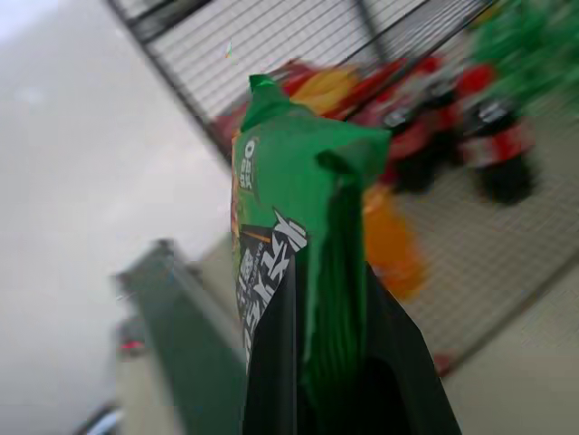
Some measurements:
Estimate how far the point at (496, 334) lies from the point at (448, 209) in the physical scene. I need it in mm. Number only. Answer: 172
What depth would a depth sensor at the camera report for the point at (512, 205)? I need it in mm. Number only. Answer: 373
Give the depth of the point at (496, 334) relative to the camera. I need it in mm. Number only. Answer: 290
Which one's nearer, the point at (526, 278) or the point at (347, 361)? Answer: point at (347, 361)
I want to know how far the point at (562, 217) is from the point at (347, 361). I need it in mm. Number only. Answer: 366
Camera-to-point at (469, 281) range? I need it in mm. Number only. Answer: 344
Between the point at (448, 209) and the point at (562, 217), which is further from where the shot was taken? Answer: point at (448, 209)
